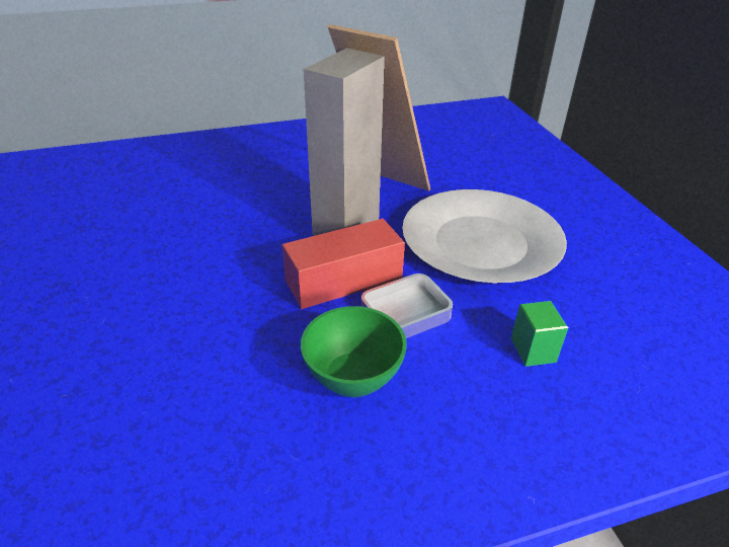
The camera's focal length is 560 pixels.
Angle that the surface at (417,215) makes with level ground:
19°
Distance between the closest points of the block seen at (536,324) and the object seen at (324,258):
0.130 metres
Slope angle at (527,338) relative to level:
90°
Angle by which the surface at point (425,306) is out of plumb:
90°
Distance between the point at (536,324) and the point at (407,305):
0.131 metres
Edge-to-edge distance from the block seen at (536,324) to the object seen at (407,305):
0.060 metres
